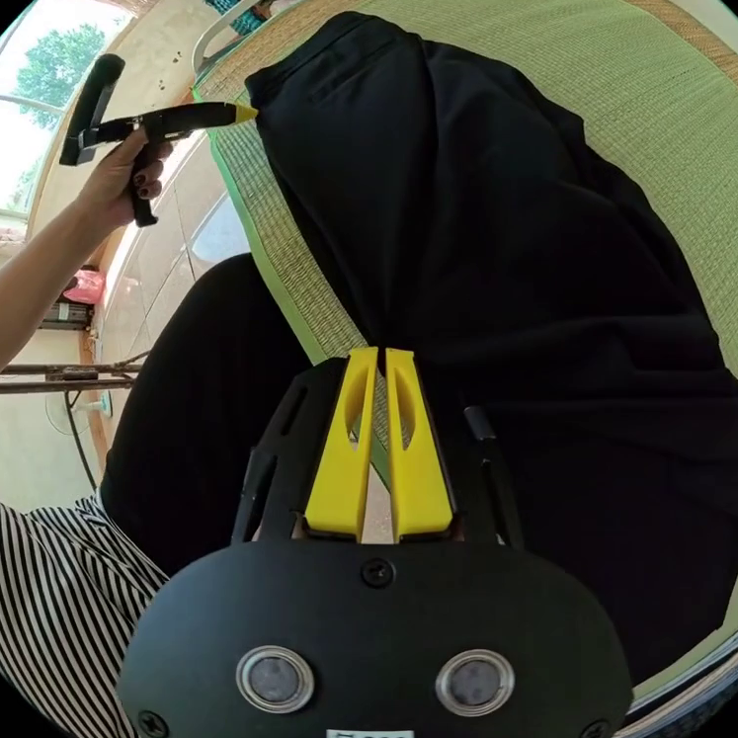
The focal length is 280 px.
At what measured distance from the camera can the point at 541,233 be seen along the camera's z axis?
12.4cm

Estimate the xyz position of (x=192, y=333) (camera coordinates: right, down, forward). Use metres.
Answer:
(-0.134, -0.026, 0.185)

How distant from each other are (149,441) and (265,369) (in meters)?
0.107

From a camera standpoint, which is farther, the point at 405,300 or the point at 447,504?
the point at 405,300

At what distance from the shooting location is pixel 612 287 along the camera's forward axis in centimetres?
11.3

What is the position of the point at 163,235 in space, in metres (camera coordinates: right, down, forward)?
(-1.116, -0.710, 1.149)

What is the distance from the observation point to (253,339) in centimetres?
19.4

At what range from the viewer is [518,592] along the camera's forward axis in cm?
4.0

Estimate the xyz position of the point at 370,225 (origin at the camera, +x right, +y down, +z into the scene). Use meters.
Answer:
(0.001, -0.090, 0.161)

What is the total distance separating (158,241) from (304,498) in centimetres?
174.9

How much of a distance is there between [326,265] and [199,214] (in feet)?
4.305

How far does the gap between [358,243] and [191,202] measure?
1.471 meters

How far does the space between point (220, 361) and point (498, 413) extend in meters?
0.187

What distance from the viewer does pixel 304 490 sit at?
66 mm

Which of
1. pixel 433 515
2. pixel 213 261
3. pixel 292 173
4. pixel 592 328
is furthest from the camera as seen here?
pixel 213 261

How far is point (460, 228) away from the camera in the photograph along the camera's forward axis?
142mm

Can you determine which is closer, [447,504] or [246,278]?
[447,504]

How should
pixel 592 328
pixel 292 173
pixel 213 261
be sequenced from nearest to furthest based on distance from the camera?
pixel 592 328 < pixel 292 173 < pixel 213 261

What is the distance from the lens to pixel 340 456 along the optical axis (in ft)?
0.244

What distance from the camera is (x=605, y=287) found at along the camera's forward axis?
0.114 m

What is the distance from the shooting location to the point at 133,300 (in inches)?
50.06

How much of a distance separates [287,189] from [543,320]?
20.5 cm

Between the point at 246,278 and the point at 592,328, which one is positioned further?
the point at 246,278
